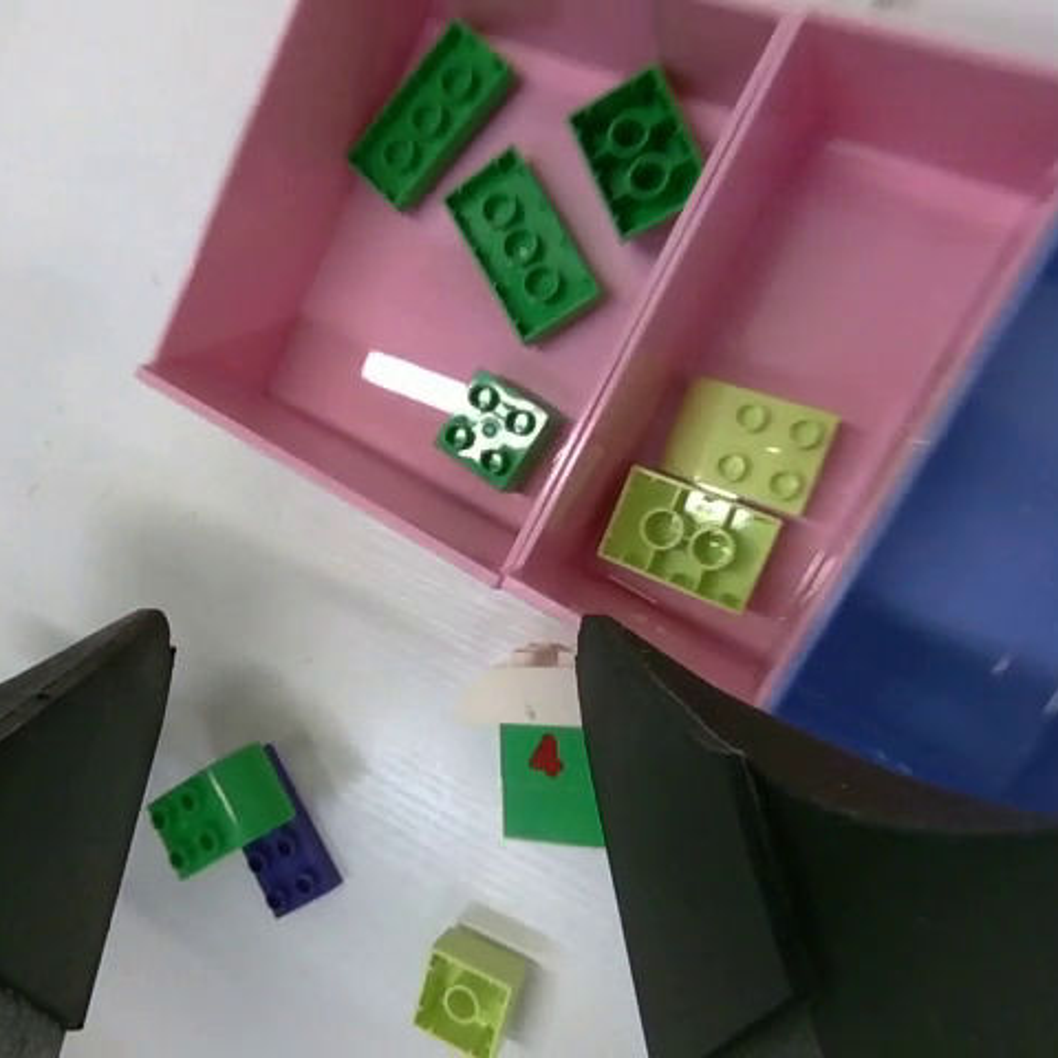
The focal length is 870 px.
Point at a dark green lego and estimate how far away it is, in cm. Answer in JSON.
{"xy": [640, 148], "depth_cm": 27.5}
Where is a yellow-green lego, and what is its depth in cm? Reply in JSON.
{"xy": [752, 446], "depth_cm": 26.3}
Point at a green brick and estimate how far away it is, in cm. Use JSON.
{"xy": [459, 82], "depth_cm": 31.6}
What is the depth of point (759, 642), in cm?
28.1
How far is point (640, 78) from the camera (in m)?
0.27
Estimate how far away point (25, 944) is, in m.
0.10
